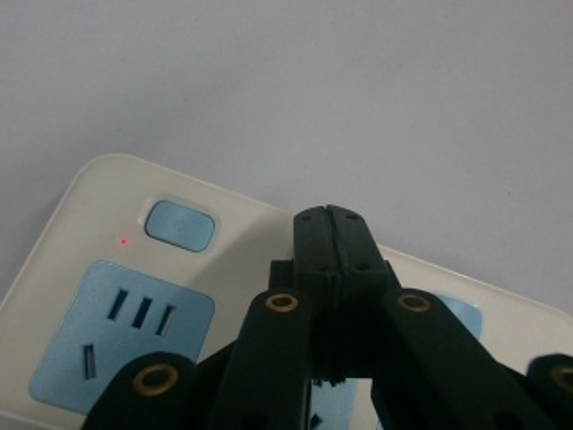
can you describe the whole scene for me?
a white power strip with light blue sockets and buttons lies at an angle on a plain pale grey surface. a small red light glows near the button on the left. the black gripper comes in from the bottom with its fingers closed, covering part of the strip.

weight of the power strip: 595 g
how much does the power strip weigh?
the power strip weighs 595 g.

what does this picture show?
it shows a closed black gripper over a white power strip with light blue sockets and buttons, on a plain light surface.

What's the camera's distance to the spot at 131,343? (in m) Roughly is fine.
0.10 m

